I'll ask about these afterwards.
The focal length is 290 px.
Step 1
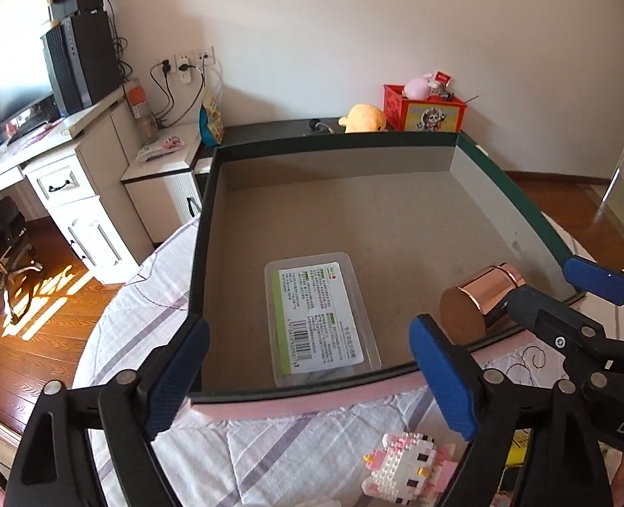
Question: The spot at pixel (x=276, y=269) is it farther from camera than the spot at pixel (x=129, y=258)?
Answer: Nope.

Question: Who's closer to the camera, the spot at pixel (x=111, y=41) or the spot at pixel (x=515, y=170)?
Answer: The spot at pixel (x=111, y=41).

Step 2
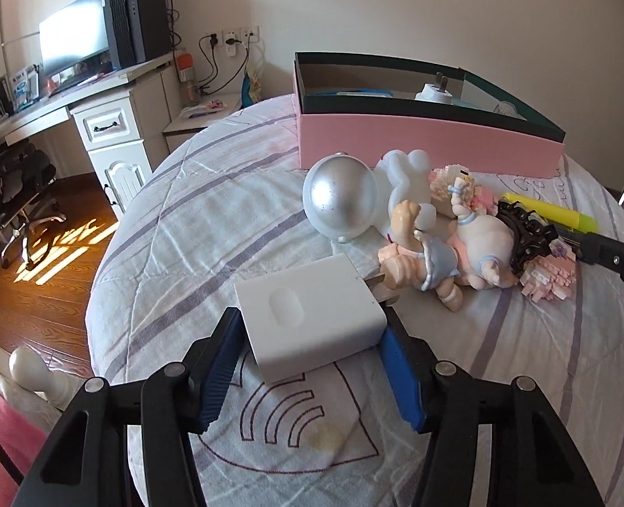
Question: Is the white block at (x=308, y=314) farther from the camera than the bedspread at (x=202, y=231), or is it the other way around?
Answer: The bedspread.

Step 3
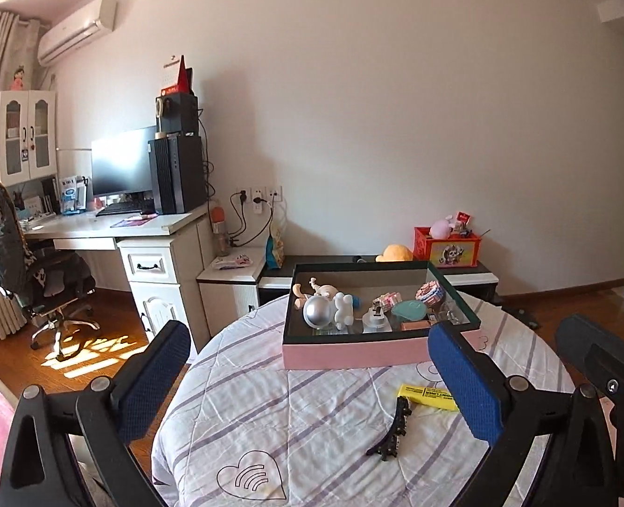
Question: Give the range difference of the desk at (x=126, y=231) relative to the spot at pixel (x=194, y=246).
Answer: About -21.3 cm.

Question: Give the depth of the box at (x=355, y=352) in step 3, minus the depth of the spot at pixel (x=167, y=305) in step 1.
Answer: 15.3 cm.

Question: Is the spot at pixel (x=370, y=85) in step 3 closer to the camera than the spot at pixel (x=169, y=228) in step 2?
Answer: Nope.

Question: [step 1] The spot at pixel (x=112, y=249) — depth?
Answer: About 93.1 cm.

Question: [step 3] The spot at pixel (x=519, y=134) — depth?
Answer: About 130.7 cm.

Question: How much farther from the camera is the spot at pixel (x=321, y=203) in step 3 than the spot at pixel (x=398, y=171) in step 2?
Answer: 139.0 cm.

